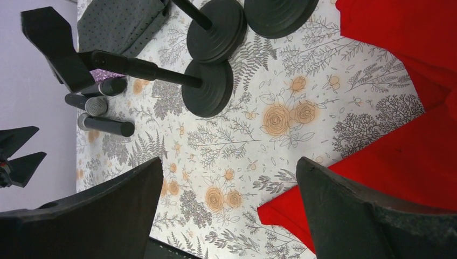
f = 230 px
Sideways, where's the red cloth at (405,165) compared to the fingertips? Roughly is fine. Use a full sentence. Measured left/right from the fingertips, the red cloth at (405,165) sits 17 cm right.
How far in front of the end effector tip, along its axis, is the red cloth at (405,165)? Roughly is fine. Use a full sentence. Moving straight along its axis, the tool tip reaches the level of the red cloth at (405,165) after 4 cm.
